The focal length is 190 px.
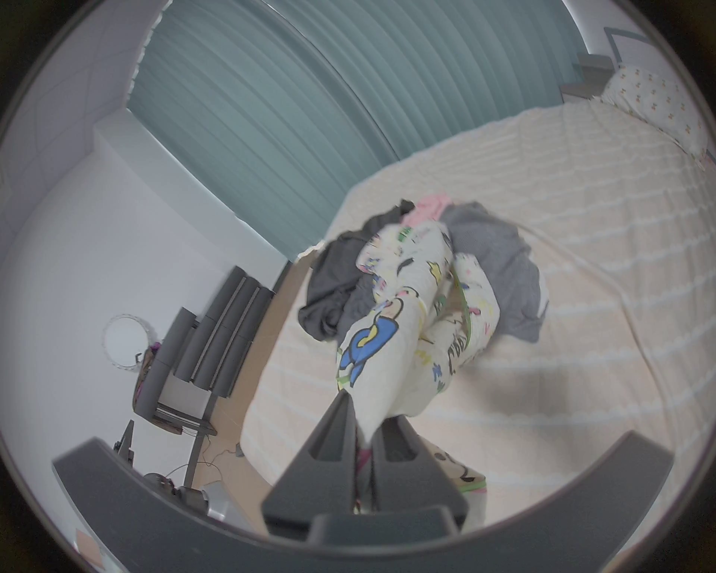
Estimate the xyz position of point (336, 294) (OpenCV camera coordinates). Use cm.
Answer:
(-5.1, 1.9, 45.1)

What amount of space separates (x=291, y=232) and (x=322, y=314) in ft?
6.018

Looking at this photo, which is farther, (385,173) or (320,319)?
(385,173)

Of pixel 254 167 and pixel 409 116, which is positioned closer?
pixel 409 116

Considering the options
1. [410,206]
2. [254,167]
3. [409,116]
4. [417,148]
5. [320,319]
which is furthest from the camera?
[254,167]

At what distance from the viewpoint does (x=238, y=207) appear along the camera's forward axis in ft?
5.784

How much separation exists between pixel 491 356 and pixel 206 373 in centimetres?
194.2

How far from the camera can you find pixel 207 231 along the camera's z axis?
5.111 feet

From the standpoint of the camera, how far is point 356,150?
123.6 cm

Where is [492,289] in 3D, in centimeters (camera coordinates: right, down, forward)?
(18.7, 0.4, 23.5)

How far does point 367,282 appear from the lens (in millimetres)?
448

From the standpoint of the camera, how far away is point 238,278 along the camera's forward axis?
1789 millimetres

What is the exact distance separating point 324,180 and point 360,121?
58.2 cm

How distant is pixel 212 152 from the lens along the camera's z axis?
127.5 cm

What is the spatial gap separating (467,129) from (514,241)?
125.9 centimetres

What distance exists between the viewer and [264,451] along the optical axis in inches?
14.17

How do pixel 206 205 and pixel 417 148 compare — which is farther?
pixel 206 205

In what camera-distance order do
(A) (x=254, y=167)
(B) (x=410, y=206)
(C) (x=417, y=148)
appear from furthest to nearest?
(A) (x=254, y=167)
(C) (x=417, y=148)
(B) (x=410, y=206)

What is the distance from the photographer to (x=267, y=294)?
6.589 ft

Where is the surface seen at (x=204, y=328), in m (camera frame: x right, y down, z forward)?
(-1.345, 0.365, 1.398)

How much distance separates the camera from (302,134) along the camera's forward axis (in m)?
1.178

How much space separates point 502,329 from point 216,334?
1.969 metres

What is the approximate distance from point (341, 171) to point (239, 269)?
139.2 centimetres
